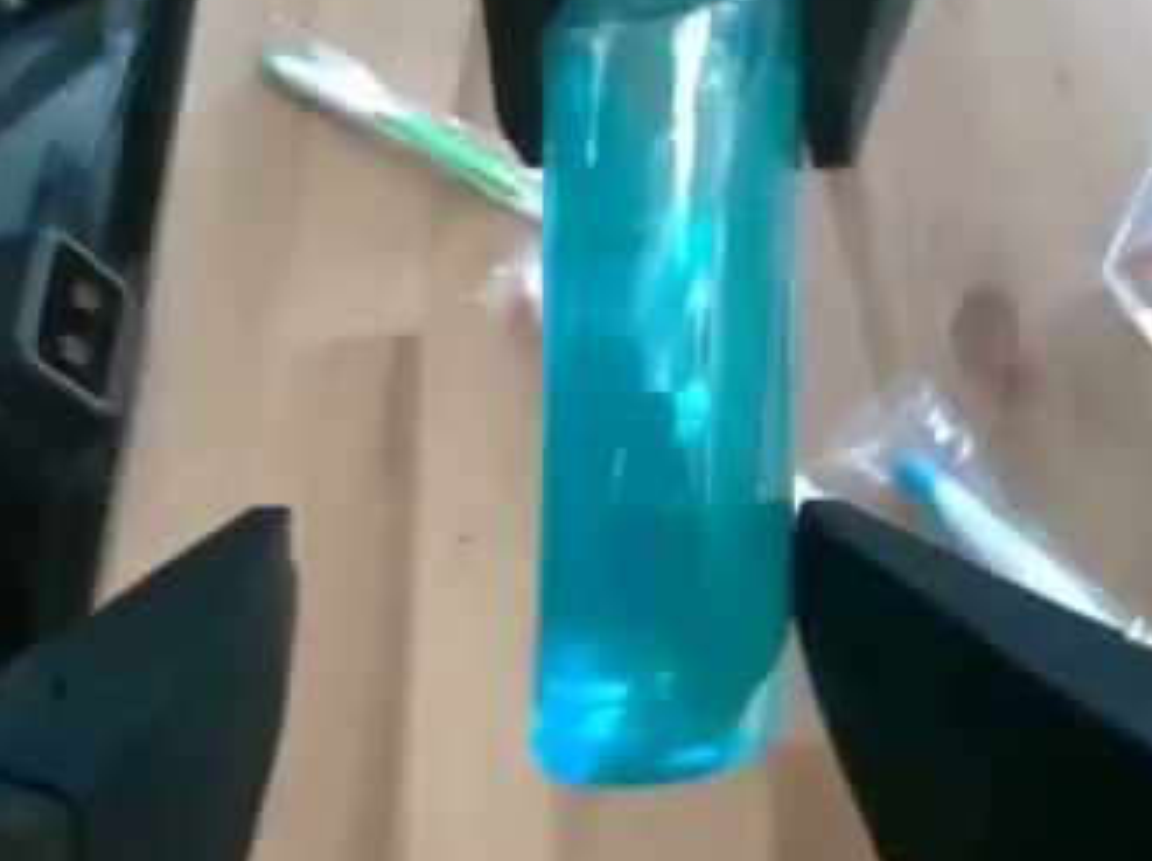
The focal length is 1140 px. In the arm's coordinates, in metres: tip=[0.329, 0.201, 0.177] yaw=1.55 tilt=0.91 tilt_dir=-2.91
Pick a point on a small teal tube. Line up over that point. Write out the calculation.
Small teal tube: at (660, 421)
Going straight down, the gripper lands at: (563, 540)
Gap right in the picture ≈ 0.012 m
Gap up in the picture ≈ 0.004 m
Picture right, in the arm's axes = (cos(yaw), sin(yaw)) = (cos(1.55), sin(1.55)) = (0.021, 1.000)
Picture up, in the arm's axes = (-sin(yaw), cos(yaw)) = (-1.000, 0.021)
Move = gap right × picture right + gap up × picture up = 0.012 × (0.021, 1.000) + 0.004 × (-1.000, 0.021) = (-0.004, 0.012) m
Goal = tip + move = (0.329, 0.201) + (-0.004, 0.012) = (0.325, 0.213) m
Length of the move = √((-0.004)² + 0.012²) = 0.013 m
Lined up before the move (within 0.02 m)? 0.013 < 0.02, so yes
